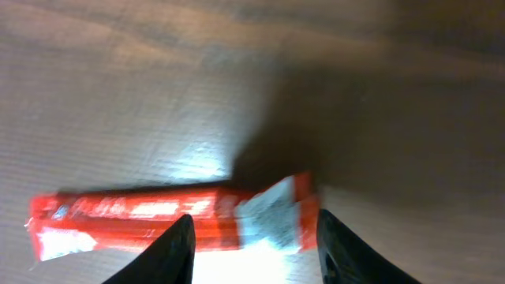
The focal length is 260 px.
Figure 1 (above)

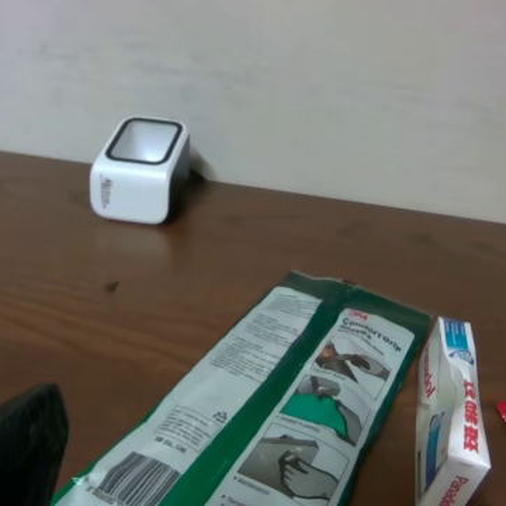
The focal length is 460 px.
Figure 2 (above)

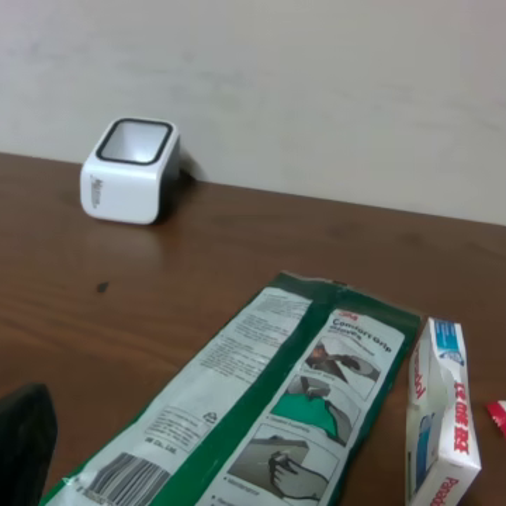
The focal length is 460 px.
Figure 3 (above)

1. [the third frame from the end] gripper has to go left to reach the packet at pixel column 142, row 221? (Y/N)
Y
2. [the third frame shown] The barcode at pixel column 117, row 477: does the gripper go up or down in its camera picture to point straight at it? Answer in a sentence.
For the jaws to point directly at the barcode at pixel column 117, row 477, the camera frame direction is down.
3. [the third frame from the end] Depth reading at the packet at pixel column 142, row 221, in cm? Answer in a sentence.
The packet at pixel column 142, row 221 sits 12.7 centimetres from the camera.
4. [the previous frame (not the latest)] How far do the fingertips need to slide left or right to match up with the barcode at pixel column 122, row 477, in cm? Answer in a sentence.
Centering the tool tip on the barcode at pixel column 122, row 477 calls for a sideways translation of 8.8 centimetres to the left.
